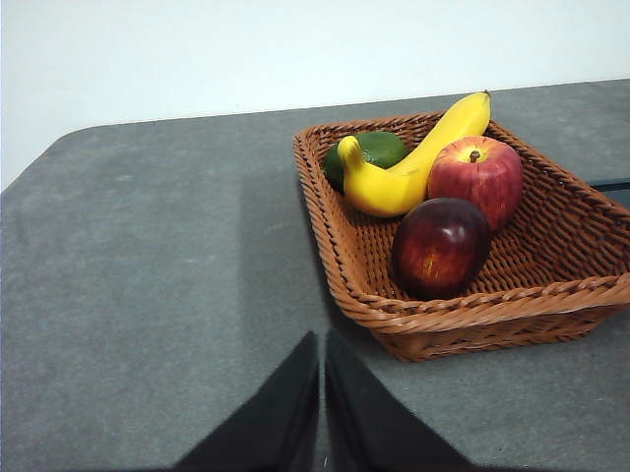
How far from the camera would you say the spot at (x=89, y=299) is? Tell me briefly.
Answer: Maybe 32.8cm.
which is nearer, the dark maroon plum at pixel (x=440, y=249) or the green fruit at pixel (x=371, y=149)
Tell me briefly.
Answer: The closer one is the dark maroon plum.
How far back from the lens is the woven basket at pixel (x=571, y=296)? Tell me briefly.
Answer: I'd say 21.7cm.
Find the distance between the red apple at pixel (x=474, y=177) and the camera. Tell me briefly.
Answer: The red apple at pixel (x=474, y=177) sits about 31.8cm away.
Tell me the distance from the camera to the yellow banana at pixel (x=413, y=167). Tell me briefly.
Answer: Somewhere near 37.3cm.
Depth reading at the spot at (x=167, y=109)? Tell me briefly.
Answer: Roughly 67.1cm.
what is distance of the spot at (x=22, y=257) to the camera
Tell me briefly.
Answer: It's 37.9cm away.
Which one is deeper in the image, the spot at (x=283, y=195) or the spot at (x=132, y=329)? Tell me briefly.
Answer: The spot at (x=283, y=195) is the more distant one.
